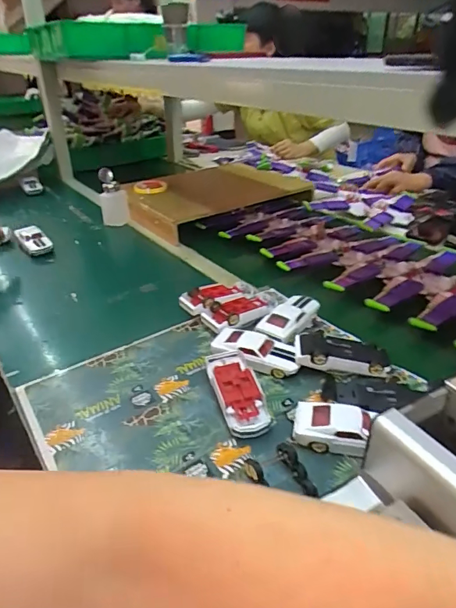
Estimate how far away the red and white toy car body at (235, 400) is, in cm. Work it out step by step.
Edge pixels: (223, 352), (255, 437)
Actual size ≈ 11.5 cm
Apparent size = √((255 - 223)² + (437 - 352)²) = 91 px
Focal length ≈ 440 px
Distance = focal length · actual size / apparent size = 440 · 11.5 / 91 = 55.6 cm
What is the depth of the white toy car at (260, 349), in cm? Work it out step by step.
Edge pixels: (217, 335), (299, 369)
Actual size ≈ 12.6 cm
Apparent size = √((299 - 217)² + (369 - 335)²) = 89 px
Distance = focal length · actual size / apparent size = 440 · 12.6 / 89 = 62.3 cm
